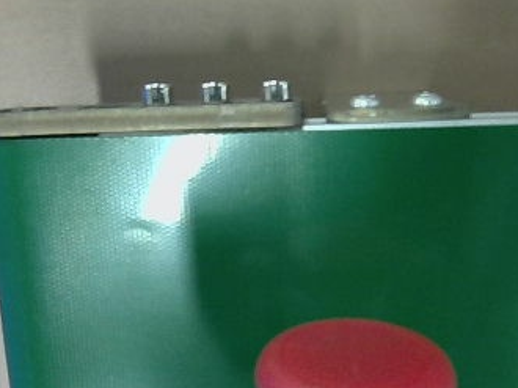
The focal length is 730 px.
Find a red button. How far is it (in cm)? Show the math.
Position in the image: (353, 379)
Opposite edges: (256, 380), (455, 380)
Apparent size = 455 - 256 = 199 px
True size ≈ 4.0 cm
Depth = focal length * true size / apparent size = 730 * 4.0 / 199 = 14.7 cm
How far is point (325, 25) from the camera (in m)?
0.232
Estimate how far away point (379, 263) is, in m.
0.176
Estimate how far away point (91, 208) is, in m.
0.174
